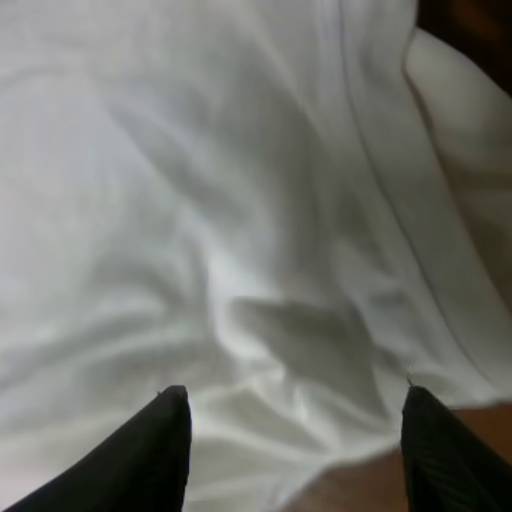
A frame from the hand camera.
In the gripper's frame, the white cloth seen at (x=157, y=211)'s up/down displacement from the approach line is 2.1 cm up.
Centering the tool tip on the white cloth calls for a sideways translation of 4.6 cm left.
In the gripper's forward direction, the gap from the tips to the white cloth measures 7.1 cm.
